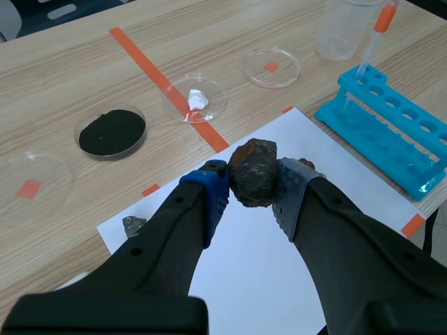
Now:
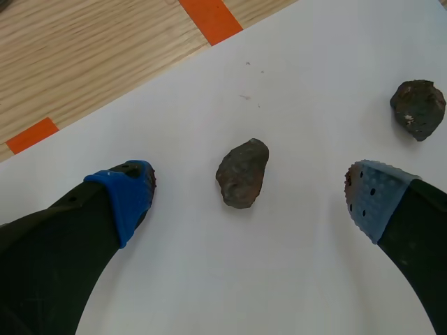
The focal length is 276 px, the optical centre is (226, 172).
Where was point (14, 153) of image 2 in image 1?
[144, 196]
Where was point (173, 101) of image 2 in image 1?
hidden
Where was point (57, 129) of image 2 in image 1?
[159, 187]
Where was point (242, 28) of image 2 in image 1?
[229, 145]
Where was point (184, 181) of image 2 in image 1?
hidden
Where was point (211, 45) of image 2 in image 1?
[217, 153]
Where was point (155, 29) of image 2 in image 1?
[194, 149]
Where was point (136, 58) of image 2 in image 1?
[187, 160]
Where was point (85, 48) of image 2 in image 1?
[168, 158]
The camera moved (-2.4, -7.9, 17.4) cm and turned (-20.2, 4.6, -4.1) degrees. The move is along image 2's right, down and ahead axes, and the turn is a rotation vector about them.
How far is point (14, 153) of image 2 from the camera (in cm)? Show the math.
Match in image 1: (144, 196)
Lens distortion: small
Without the rotation = (144, 196) rotated by (20.2, -4.6, 4.1) degrees = (118, 89)
Disparity in x = 118 - 14 = 104 px
Pixels from centre = 118 - 226 = -108 px
Depth = (focal length × move right - pixels from centre × move ahead) / disparity = (276 × (-2.4) - (-108) × 17.4) / 104 = (-662.4 - (-1879.2)) / 104 = 1216.8 / 104 = 11.7 cm
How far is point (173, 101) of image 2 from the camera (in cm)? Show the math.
Match in image 1: hidden, so can't triangulate
Depth ≈ 12.8 cm
